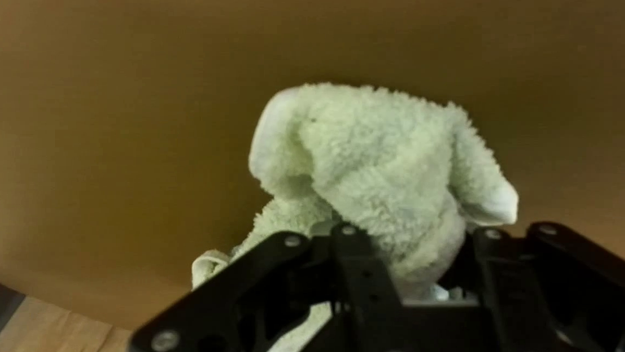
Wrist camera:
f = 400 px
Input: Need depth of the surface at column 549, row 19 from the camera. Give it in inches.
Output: 3.9 in
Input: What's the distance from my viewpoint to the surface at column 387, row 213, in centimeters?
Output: 12.5 cm
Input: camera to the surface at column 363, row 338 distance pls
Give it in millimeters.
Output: 77 mm
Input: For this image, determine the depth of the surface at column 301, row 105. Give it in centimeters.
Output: 12.8 cm
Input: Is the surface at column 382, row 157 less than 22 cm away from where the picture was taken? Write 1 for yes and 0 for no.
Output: 1
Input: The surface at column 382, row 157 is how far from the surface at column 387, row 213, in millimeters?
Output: 18 mm
